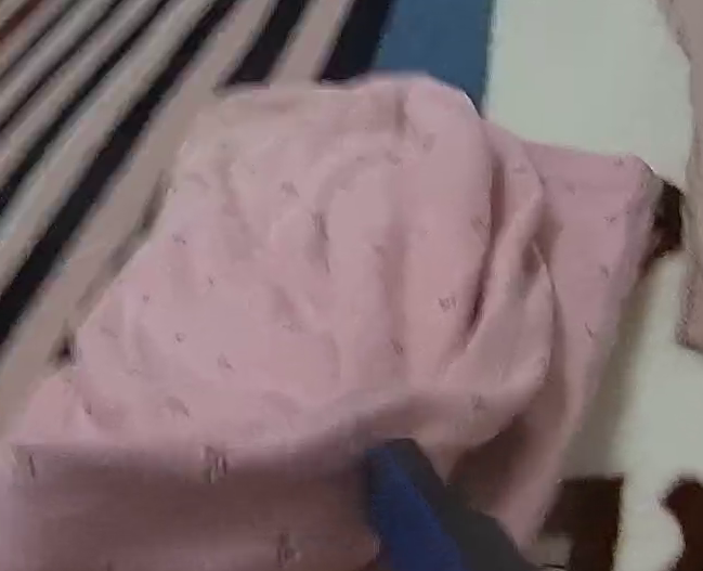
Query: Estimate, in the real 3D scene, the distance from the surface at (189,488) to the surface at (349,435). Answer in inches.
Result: It comes to 1.2 in.
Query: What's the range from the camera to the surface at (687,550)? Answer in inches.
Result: Estimated at 6.2 in.
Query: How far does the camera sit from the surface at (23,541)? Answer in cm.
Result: I'd say 9.7 cm.
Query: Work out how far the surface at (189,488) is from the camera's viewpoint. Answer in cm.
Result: Approximately 10.8 cm.
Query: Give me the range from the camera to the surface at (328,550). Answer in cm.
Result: Approximately 12.5 cm.
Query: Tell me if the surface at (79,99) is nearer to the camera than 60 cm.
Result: Yes.
